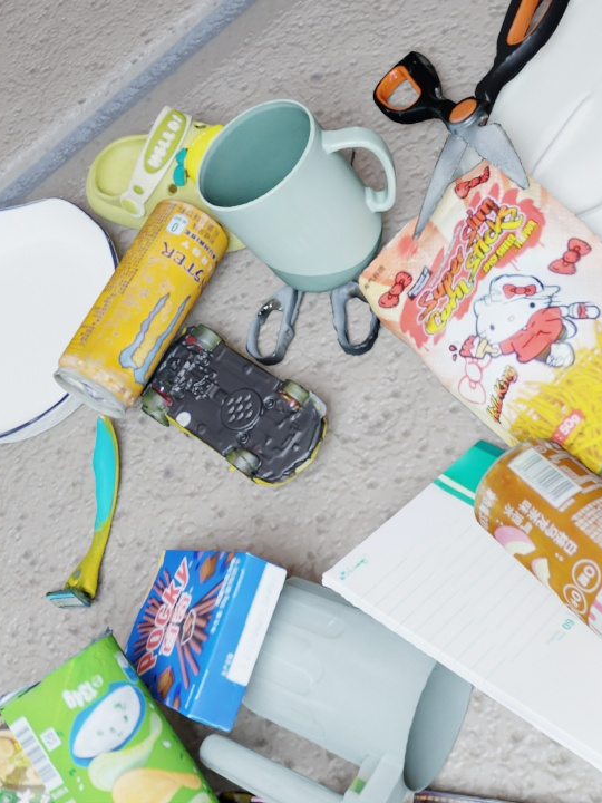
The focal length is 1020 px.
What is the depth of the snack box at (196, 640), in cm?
57.2
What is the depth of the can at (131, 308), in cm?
68.9
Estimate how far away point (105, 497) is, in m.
0.676
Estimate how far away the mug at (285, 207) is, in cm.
64.3
